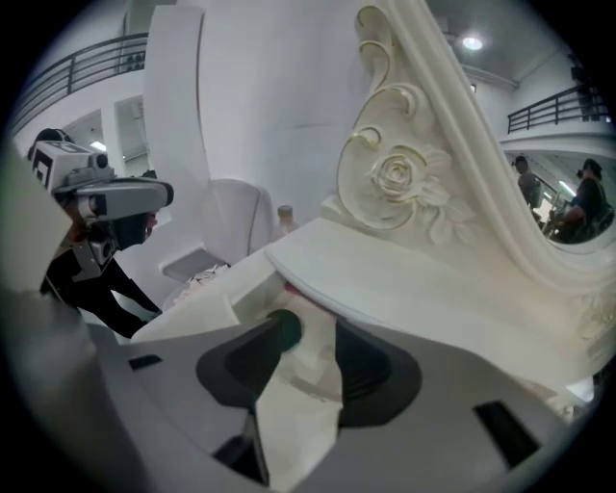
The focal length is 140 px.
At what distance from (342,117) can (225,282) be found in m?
0.350

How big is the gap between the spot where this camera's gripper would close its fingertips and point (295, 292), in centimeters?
10.8

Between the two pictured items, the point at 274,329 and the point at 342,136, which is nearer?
the point at 274,329

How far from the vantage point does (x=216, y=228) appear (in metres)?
0.603

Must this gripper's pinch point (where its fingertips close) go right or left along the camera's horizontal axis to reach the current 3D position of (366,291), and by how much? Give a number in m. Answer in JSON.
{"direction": "right", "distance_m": 0.063}

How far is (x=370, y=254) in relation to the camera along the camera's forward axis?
0.588 ft

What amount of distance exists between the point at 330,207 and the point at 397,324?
0.190 m

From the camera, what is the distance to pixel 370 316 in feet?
0.369

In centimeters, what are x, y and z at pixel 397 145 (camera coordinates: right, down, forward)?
(10.1, -11.4, 13.0)

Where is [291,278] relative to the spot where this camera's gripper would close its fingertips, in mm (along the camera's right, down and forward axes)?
(-13, -18, 49)

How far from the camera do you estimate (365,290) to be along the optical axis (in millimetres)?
134

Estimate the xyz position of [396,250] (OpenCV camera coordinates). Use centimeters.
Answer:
(12.1, 0.6, 18.4)

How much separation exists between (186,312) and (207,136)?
25.92 inches

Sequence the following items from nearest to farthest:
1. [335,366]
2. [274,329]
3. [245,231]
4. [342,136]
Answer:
[274,329]
[335,366]
[342,136]
[245,231]

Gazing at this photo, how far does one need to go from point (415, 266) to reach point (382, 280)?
0.060m

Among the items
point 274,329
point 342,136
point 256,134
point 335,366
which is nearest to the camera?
point 274,329

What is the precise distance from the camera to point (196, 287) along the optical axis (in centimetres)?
55.4

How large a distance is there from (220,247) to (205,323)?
520mm

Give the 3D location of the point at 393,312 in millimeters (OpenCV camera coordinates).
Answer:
(75, 59, 113)

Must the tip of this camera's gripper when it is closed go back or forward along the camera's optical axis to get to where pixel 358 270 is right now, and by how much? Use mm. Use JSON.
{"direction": "forward", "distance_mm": 51}

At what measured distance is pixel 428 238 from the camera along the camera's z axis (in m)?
0.160

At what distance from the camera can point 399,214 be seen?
0.547ft

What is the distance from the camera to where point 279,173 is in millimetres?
320

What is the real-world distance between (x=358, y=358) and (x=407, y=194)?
16.4cm

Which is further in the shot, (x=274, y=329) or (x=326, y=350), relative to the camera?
(x=326, y=350)

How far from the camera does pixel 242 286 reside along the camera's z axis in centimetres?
16.7
